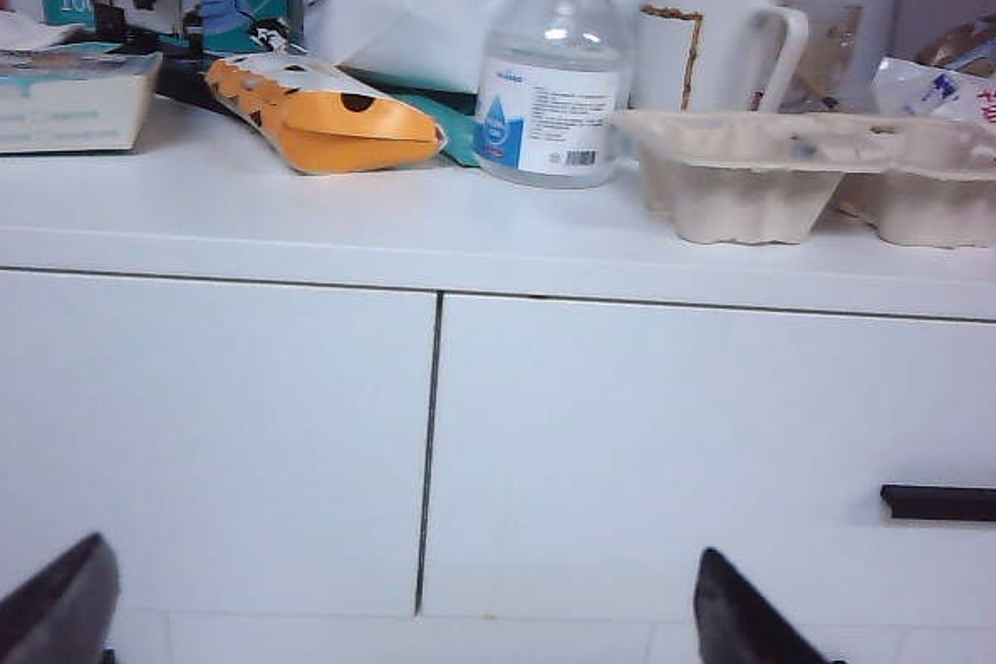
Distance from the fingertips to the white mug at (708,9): 16.4in.
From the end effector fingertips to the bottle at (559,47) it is 13.2in.
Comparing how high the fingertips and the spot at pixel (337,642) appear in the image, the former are higher.
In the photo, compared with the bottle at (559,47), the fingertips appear lower.
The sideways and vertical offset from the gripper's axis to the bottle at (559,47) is 1.8in to the right and 1.2in down.
